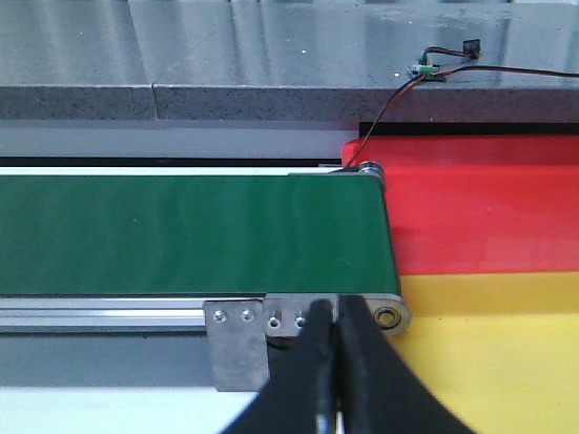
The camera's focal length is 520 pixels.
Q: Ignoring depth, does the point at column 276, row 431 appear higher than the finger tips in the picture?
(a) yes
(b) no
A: (b)
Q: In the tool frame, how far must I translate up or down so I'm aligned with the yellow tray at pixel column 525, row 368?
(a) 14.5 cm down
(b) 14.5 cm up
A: (a)
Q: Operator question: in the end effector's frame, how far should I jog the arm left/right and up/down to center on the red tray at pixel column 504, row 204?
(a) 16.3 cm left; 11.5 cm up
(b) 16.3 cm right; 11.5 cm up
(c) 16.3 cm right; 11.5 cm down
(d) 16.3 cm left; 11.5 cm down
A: (c)
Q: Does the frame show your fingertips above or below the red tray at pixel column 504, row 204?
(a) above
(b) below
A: (b)
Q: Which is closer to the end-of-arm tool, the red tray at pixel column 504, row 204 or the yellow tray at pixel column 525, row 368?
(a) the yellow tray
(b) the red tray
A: (a)
